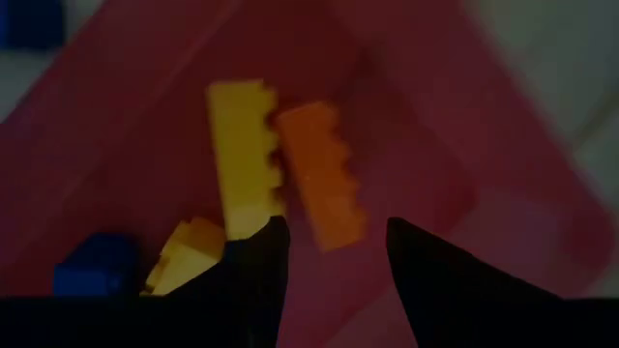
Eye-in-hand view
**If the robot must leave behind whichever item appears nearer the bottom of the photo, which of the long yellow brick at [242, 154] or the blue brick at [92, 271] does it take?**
The long yellow brick

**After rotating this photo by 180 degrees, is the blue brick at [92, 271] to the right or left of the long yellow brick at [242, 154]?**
Right

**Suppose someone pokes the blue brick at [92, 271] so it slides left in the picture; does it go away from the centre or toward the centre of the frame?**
Away from the centre

